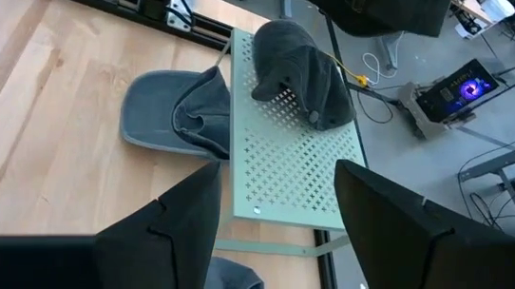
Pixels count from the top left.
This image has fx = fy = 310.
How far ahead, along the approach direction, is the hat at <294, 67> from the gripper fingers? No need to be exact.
31 cm
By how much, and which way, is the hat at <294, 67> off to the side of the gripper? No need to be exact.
5 cm right
